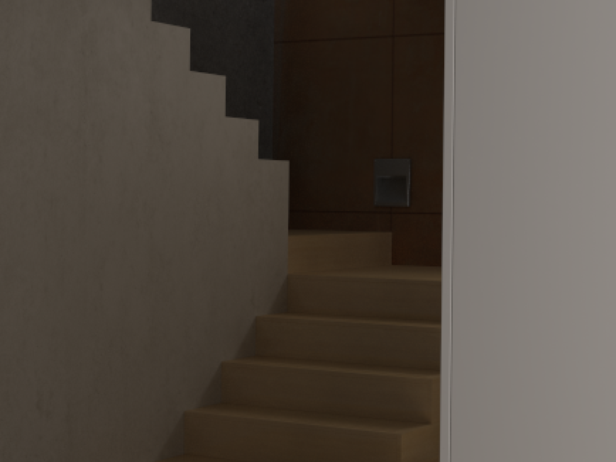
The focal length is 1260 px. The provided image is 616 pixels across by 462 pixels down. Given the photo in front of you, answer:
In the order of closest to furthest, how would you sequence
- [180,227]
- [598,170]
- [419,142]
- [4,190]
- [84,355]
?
[598,170]
[4,190]
[84,355]
[180,227]
[419,142]

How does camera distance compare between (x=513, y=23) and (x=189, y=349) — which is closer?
(x=513, y=23)

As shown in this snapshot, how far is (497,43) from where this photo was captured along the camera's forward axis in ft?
7.14

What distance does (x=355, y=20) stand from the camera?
7002 mm

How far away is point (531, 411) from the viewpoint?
2157mm

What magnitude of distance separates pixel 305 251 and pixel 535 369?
407 cm

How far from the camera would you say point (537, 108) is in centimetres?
214

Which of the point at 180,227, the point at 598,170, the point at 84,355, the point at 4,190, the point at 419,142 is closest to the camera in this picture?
the point at 598,170

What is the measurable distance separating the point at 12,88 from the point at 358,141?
2.74 meters

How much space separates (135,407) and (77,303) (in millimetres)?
551

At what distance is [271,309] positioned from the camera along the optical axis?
5.97m

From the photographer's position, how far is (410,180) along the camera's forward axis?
22.4 feet

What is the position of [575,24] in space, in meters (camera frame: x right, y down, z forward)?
(0.45, -0.35, 2.10)

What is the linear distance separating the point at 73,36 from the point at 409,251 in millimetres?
2596

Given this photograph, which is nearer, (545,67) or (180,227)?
(545,67)

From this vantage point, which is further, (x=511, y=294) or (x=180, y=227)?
(x=180, y=227)

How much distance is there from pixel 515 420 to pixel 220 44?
4978 millimetres

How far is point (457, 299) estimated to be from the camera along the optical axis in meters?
2.23

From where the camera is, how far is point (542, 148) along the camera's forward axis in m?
2.13

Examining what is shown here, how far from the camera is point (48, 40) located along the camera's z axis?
474 cm

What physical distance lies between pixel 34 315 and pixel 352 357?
1473 millimetres

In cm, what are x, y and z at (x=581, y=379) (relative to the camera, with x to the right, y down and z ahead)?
(46, 25, 211)

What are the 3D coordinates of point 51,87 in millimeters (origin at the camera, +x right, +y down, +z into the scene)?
(-934, -533, 4763)
